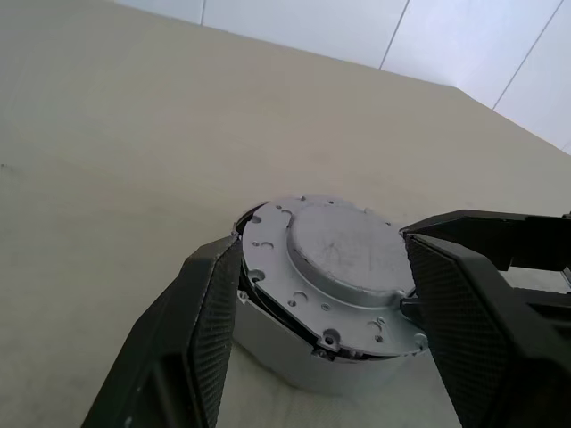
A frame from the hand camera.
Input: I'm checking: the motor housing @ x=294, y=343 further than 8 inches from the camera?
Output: No
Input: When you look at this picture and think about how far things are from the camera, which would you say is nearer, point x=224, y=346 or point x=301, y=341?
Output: Point x=224, y=346
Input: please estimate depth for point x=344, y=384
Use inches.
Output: ~5.5 inches
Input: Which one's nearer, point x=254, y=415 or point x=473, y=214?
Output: Point x=254, y=415
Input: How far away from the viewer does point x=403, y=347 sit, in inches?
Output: ~5.0 inches
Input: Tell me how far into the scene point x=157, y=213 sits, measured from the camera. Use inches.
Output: ~7.8 inches
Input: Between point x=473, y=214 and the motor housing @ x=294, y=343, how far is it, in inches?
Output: ~4.2 inches
